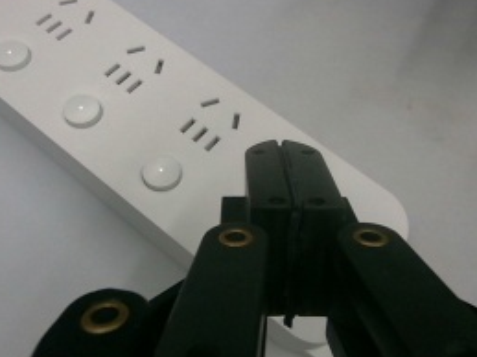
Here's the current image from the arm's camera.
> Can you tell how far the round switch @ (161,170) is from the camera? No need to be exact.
15 centimetres
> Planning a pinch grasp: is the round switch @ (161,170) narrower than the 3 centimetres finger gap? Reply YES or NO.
YES
